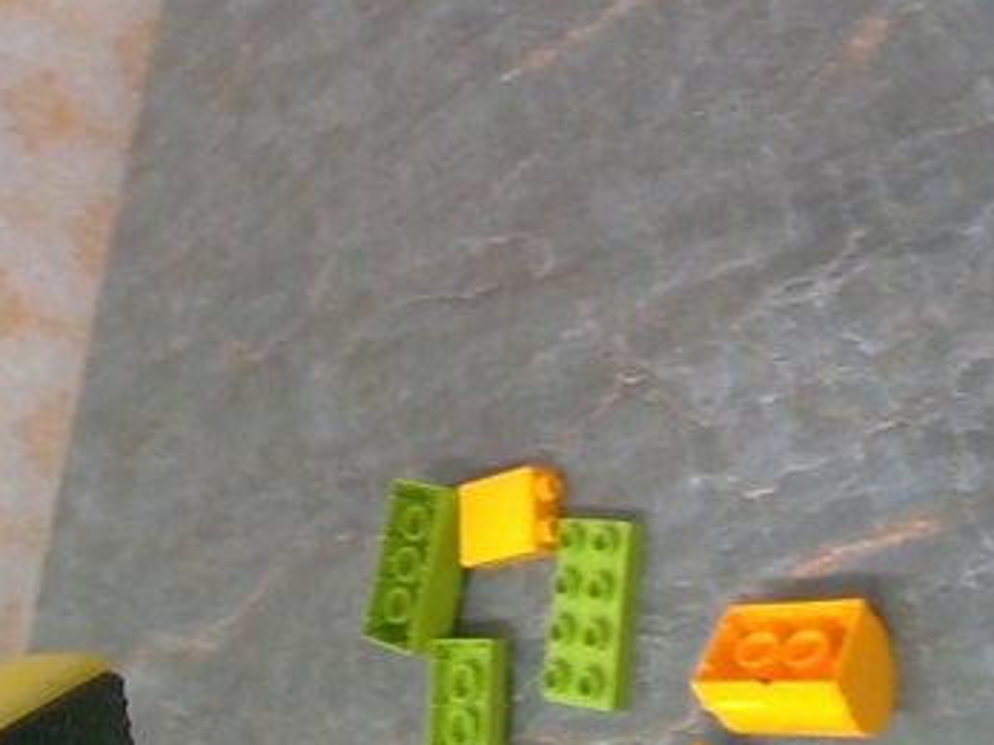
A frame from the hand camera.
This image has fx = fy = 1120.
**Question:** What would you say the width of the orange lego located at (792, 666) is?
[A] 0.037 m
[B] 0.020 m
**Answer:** A

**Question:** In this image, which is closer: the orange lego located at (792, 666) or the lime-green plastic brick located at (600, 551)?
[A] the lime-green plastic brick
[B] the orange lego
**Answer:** B

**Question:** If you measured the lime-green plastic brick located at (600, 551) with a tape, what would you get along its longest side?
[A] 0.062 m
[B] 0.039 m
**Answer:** A

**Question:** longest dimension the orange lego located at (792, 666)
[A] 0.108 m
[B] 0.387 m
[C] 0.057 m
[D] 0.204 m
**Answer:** C

